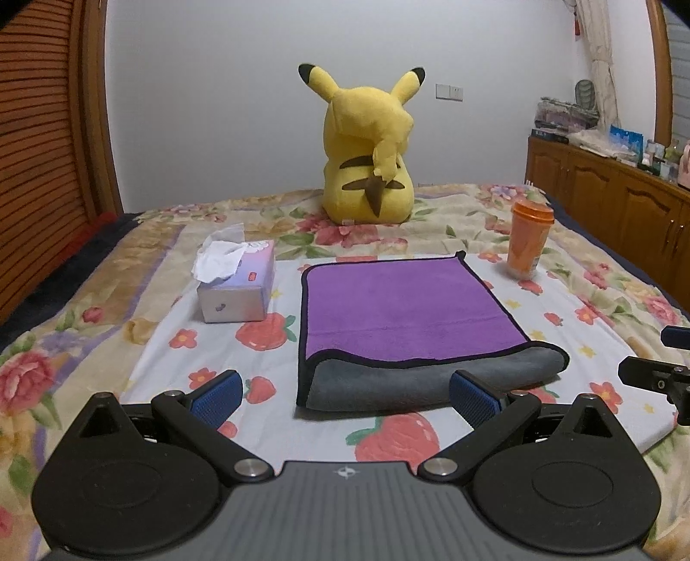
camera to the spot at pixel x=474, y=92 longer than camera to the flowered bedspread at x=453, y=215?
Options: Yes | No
Yes
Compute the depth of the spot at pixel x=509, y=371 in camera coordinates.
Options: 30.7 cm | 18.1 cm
30.7 cm
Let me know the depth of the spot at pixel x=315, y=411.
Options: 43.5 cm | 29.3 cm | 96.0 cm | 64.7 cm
29.3 cm
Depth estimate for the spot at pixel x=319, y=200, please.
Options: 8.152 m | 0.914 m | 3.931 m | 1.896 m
0.914 m
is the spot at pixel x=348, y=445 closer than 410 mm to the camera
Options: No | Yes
Yes
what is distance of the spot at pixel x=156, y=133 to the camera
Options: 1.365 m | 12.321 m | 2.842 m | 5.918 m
1.365 m
